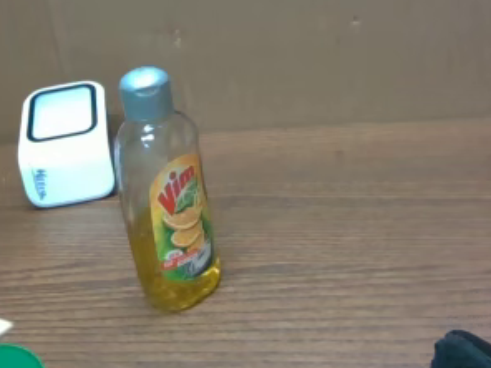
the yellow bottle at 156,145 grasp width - 5.5 centimetres
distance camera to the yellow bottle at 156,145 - 33.0 centimetres
